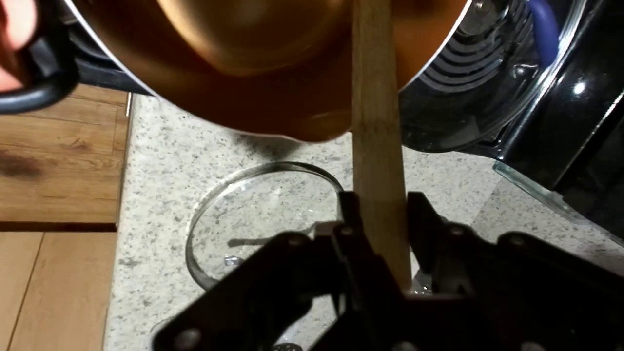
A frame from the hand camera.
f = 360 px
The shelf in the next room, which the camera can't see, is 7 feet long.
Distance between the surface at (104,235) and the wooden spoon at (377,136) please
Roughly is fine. 132 cm
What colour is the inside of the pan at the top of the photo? The inside of the pan is a coppery orange-brown.
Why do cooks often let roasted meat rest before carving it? Resting helps the meat hold on to its juices when it is cut.
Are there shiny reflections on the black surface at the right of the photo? Yes, bright spots of light are reflected on the black surface at the right.
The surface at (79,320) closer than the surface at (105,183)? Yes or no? yes
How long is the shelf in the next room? The shelf in the next room is 7 feet long.
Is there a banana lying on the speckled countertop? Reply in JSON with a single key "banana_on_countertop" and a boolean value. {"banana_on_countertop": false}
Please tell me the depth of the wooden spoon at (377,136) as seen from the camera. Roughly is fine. 18 cm
